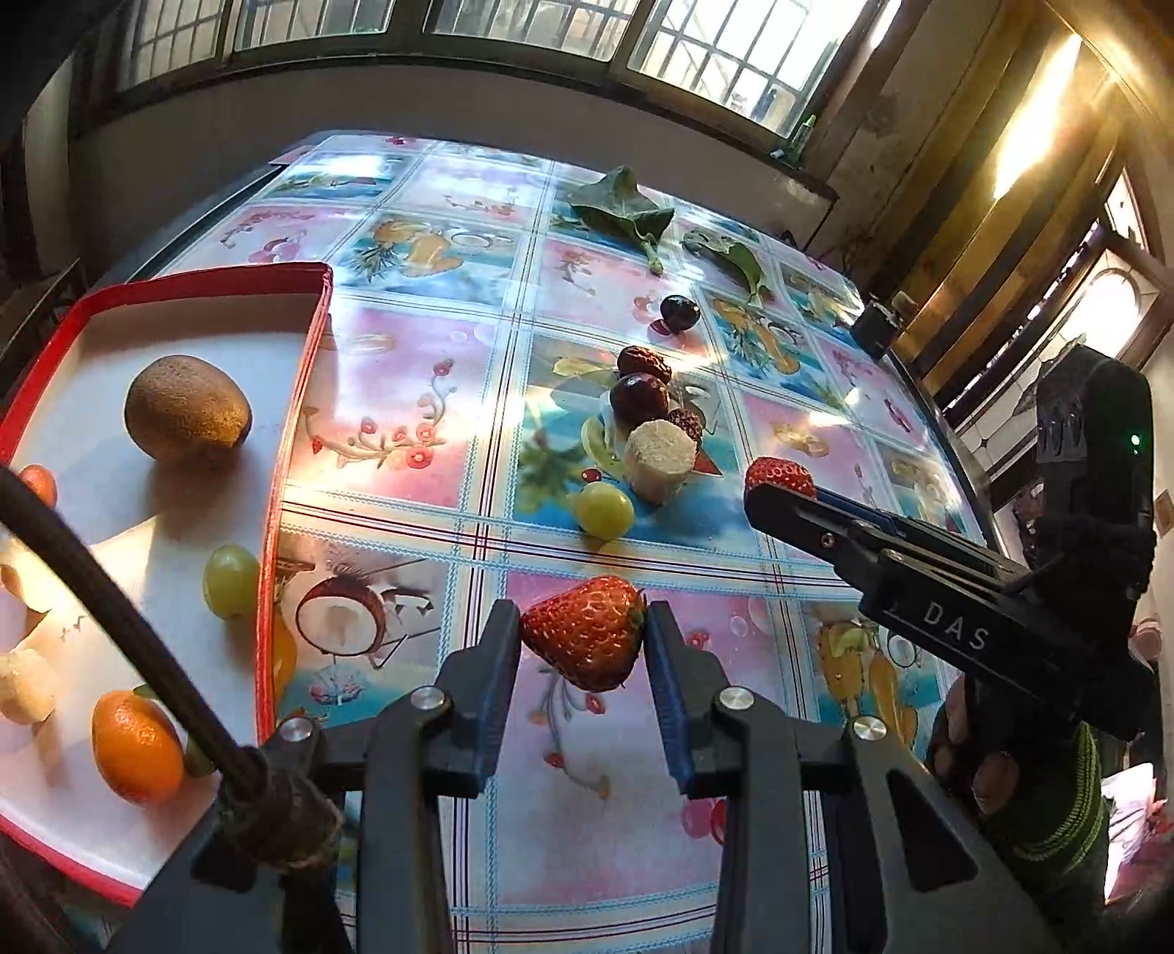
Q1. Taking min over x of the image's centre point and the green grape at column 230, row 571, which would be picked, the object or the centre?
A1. The object

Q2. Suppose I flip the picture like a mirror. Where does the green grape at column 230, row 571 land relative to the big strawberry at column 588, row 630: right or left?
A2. Right

